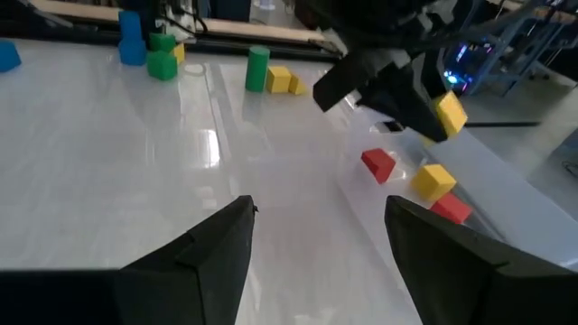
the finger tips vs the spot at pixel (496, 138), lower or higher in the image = lower
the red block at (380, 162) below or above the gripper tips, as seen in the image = above
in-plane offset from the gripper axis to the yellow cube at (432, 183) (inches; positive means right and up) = +6.2, -3.4
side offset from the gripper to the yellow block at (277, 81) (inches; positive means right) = -1.1
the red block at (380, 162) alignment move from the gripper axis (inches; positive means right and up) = +3.7, -2.5
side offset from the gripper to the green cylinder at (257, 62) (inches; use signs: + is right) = -2.3
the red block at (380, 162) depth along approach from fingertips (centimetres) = 22.0
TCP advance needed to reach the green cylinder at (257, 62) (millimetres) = 370
